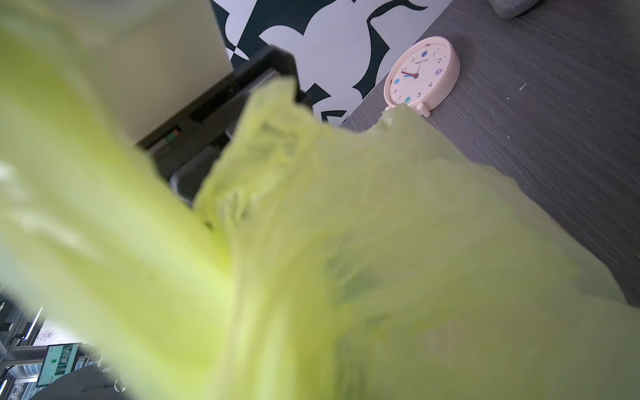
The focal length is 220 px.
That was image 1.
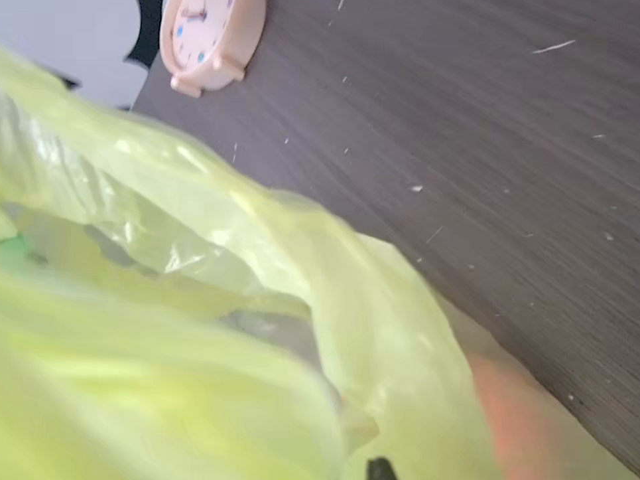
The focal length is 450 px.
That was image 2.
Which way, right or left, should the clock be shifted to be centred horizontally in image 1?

Left.

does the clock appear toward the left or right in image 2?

Left.

